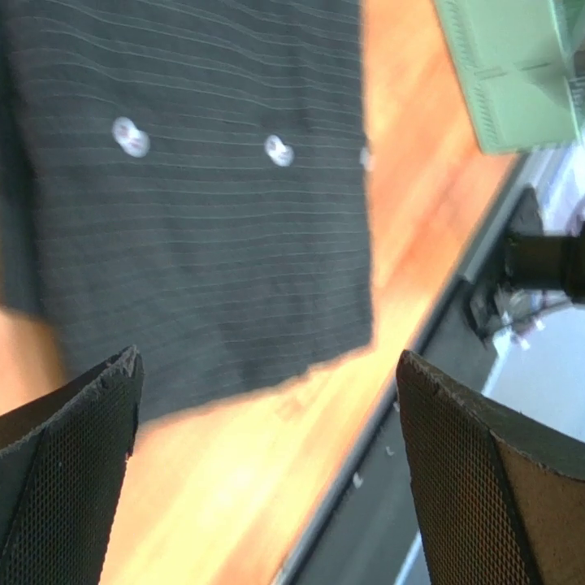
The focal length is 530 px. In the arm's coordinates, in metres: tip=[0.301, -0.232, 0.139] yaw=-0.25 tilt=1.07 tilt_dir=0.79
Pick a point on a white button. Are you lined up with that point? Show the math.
White button: at (131, 136)
Spot straight below the gripper: (91, 333)
Error right in the image ~ 0.013 m
Error up in the image ~ 0.089 m
Image right, in the arm's axes = (cos(yaw), sin(yaw)) = (cos(-0.25), sin(-0.25)) = (0.969, -0.247)
Image up, in the arm's axes = (-sin(yaw), cos(yaw)) = (0.247, 0.969)
Move = error right * image right + error up * image up = 0.013 * (0.969, -0.247) + 0.089 * (0.247, 0.969) = (0.035, 0.083) m
Target = tip + move = (0.301, -0.232) + (0.035, 0.083) = (0.336, -0.149) m
Distance to move = sqrt(0.035**2 + 0.083**2) = 0.090 m
Lined up (within 0.02 m)? 0.090 >= 0.02, so no
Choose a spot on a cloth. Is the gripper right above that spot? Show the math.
Cloth: at (185, 100)
Spot straight below the gripper: (91, 333)
Error right in the image ~ 0.043 m
Error up in the image ~ 0.113 m
Image right, in the arm's axes = (cos(yaw), sin(yaw)) = (cos(-0.25), sin(-0.25)) = (0.969, -0.247)
Image up, in the arm's axes = (-sin(yaw), cos(yaw)) = (0.247, 0.969)
Move = error right * image right + error up * image up = 0.043 * (0.969, -0.247) + 0.113 * (0.247, 0.969) = (0.070, 0.099) m
Target = tip + move = (0.301, -0.232) + (0.070, 0.099) = (0.371, -0.133) m
Distance to move = sqrt(0.070**2 + 0.099**2) = 0.121 m
Lined up (within 0.02 m)? 0.121 >= 0.02, so no
